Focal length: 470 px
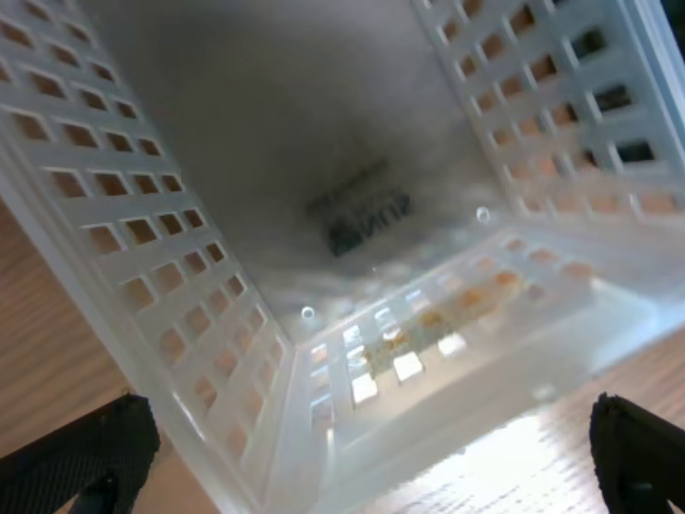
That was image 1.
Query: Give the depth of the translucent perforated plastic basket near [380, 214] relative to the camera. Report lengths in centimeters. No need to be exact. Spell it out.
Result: eighteen centimetres
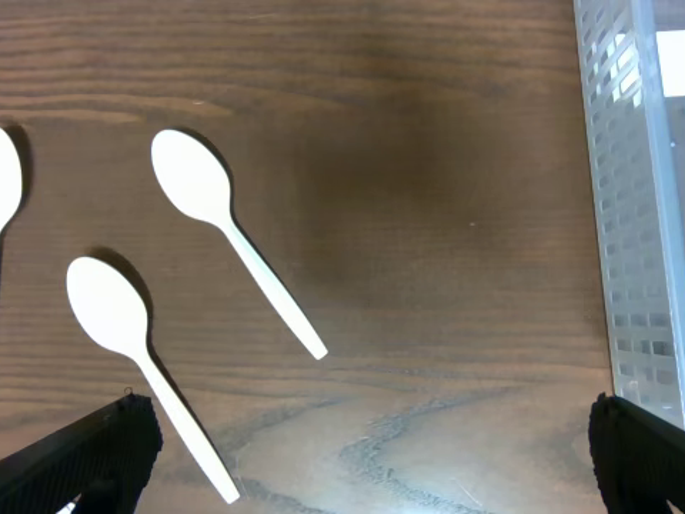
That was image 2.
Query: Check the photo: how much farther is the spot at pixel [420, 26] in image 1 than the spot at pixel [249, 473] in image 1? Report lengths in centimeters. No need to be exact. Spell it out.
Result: six centimetres
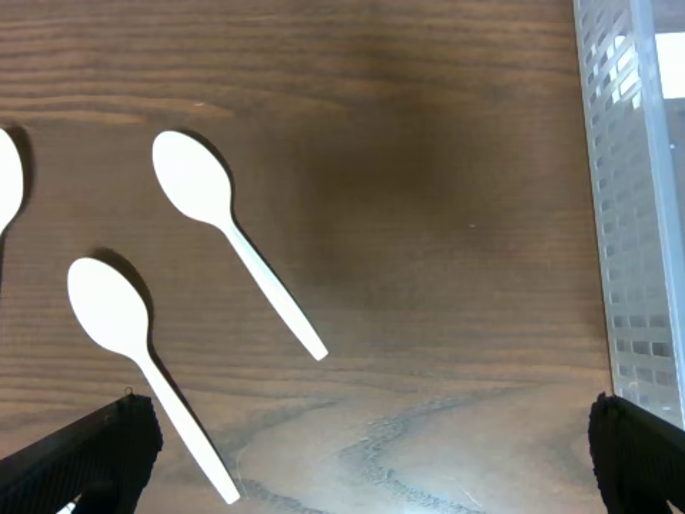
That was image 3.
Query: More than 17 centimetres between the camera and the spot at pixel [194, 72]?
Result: yes
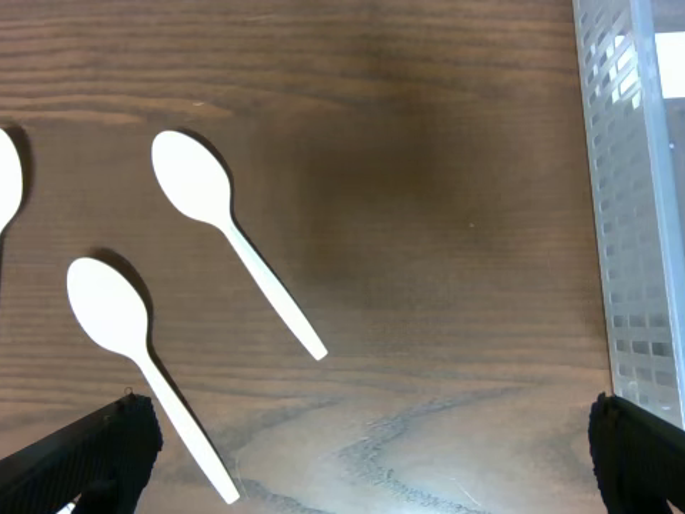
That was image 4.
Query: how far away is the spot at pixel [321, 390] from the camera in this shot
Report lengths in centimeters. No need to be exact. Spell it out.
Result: twenty-eight centimetres
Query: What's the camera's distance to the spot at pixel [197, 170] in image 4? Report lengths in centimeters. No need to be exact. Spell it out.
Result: thirty centimetres
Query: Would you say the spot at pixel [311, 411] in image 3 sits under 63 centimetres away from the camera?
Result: yes
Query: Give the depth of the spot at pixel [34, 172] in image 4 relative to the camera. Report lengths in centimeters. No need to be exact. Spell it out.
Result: thirty-one centimetres
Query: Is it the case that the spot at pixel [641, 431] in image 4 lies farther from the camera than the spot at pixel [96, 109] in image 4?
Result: no
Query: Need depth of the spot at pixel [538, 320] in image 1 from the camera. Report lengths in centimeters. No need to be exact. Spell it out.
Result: eleven centimetres
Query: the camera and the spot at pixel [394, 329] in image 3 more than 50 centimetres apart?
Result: no
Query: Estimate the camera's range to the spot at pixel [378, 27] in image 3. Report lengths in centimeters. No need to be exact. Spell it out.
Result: thirty-one centimetres
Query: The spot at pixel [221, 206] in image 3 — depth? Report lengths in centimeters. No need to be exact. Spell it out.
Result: thirty centimetres
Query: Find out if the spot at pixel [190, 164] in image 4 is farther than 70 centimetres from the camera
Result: no
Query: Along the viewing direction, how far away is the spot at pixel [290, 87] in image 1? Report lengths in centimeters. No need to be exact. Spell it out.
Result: seventeen centimetres
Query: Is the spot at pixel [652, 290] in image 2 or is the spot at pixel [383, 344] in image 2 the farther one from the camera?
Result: the spot at pixel [383, 344] in image 2
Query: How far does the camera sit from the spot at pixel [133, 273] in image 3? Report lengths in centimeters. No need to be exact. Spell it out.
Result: thirty centimetres
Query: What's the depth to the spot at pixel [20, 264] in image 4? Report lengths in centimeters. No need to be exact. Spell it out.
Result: thirty centimetres
